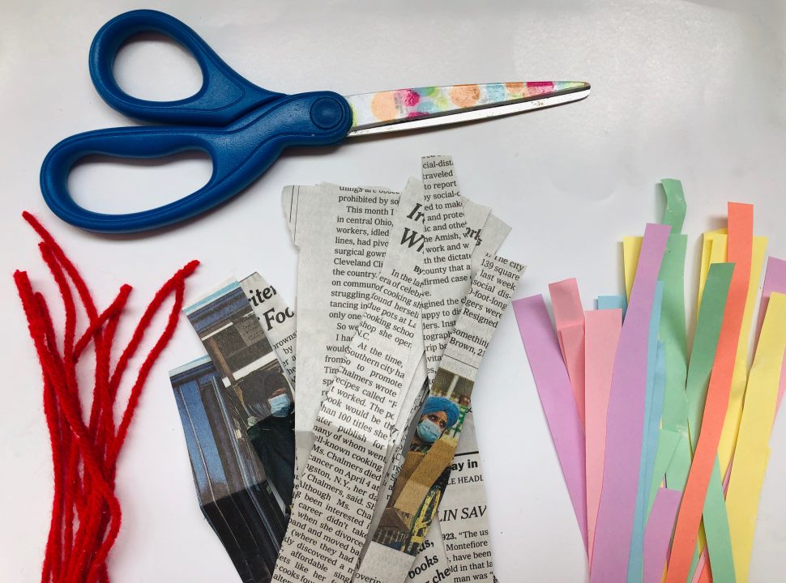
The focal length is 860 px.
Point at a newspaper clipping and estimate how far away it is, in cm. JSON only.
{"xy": [273, 321], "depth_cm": 30.8}
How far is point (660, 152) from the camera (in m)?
0.332
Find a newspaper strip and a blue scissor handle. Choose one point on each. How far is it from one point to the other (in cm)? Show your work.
Newspaper strip: pixel (459, 291), depth ≈ 30.8 cm
Blue scissor handle: pixel (218, 142), depth ≈ 30.5 cm
Gap across the image ≈ 10.1 cm
Depth gap = 30.8 - 30.5 = 0.3 cm
Distance = √(gap across the image² + depth gap²) = √(10.1² + 0.3²) = 10.1 cm
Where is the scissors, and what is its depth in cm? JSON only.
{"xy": [251, 123], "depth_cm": 30.6}
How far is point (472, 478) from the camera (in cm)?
30.2
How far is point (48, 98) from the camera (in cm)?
31.8
